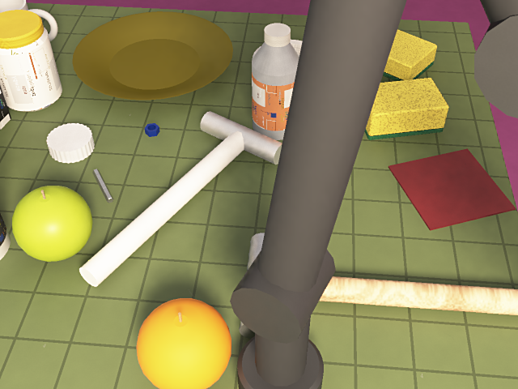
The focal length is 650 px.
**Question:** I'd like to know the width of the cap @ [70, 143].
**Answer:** About 52 millimeters

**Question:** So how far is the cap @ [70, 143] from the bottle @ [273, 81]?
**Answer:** About 254 millimeters

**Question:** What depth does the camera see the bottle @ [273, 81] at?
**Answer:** About 754 millimeters

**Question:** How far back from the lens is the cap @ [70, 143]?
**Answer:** About 785 millimeters

